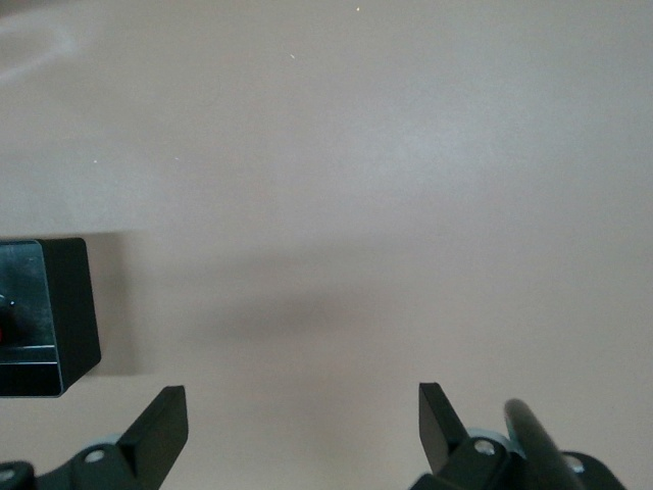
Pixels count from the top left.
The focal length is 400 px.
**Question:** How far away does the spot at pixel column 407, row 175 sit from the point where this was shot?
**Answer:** approximately 0.594 meters

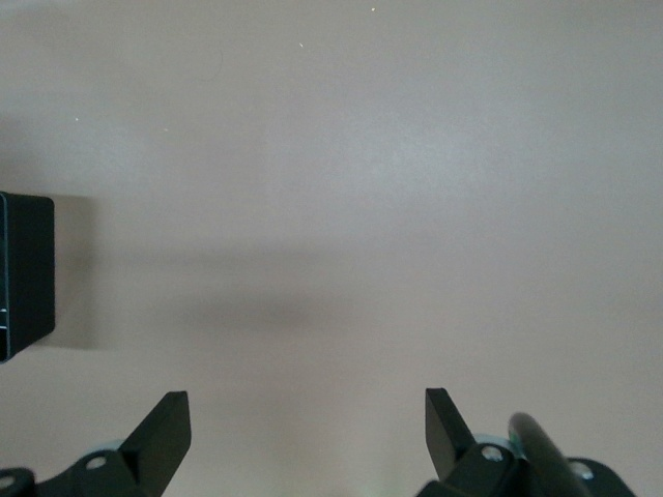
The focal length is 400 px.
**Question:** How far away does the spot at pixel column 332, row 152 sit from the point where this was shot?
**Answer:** approximately 0.606 meters

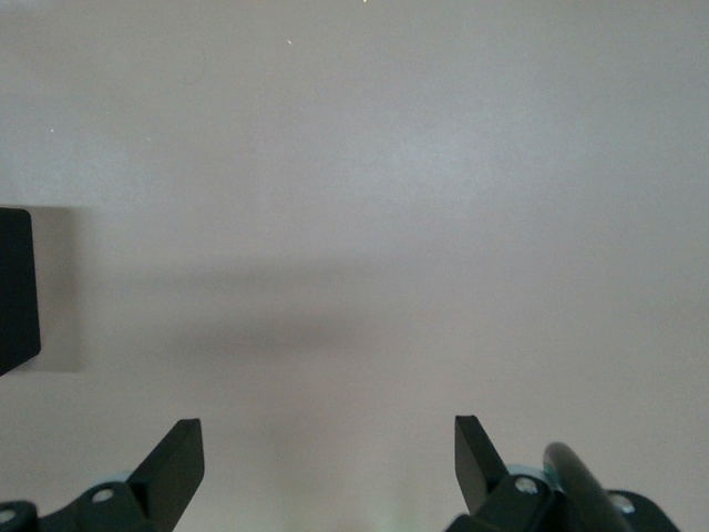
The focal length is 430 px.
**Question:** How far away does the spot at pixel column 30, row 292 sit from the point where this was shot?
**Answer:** approximately 0.621 meters

